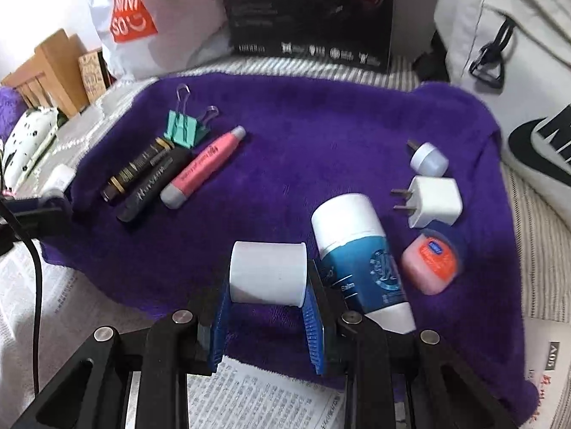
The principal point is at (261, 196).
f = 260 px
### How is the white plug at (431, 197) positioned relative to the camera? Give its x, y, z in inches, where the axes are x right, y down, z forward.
3.8, -0.1, 5.2

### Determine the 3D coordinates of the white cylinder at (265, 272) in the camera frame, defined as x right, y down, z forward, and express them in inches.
0.0, 1.1, 4.1

